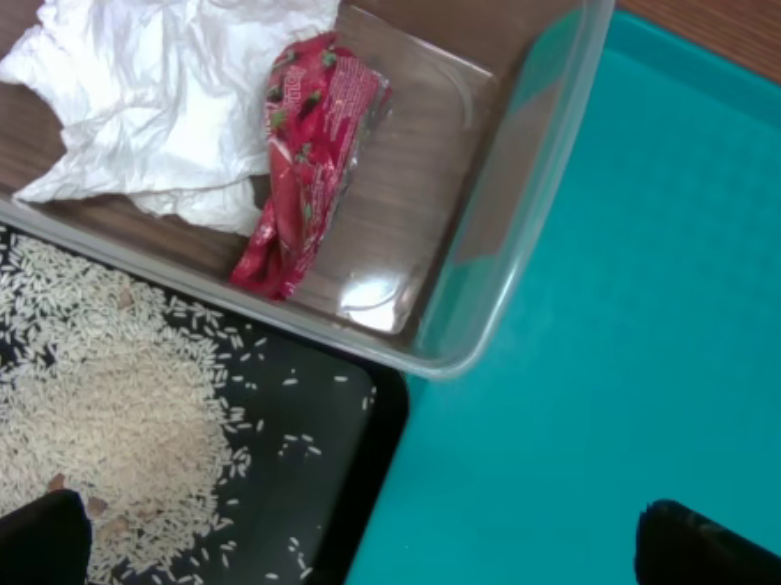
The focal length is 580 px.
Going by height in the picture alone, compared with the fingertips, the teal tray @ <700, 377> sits higher.
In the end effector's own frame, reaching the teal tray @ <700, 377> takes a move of 191 mm to the right, 101 mm down and 208 mm forward.
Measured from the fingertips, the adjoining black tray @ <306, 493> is 214 mm away.
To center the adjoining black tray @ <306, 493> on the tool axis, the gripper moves 31 mm to the left and 141 mm down.
